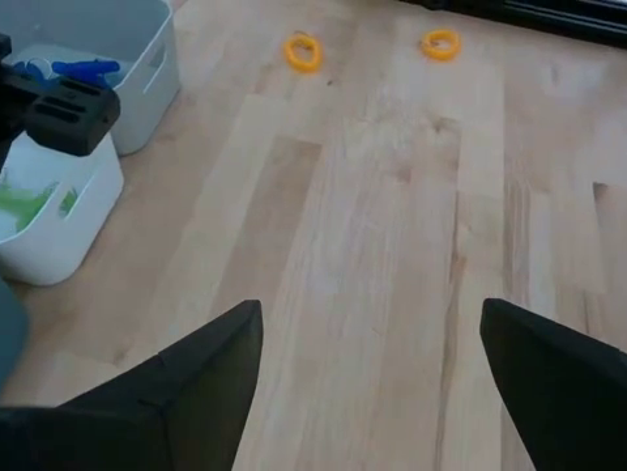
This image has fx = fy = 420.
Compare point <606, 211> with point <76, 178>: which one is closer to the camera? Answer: Point <76, 178>
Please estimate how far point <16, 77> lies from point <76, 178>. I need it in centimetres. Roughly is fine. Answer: Around 8 cm
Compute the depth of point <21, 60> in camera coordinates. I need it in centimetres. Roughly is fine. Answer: Around 46 cm
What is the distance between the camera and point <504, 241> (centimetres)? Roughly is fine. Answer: Around 38 cm
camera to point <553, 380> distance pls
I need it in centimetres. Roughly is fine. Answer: Around 7 cm
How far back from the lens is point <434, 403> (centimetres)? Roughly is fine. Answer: Around 31 cm
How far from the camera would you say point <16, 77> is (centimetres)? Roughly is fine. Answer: Around 25 cm
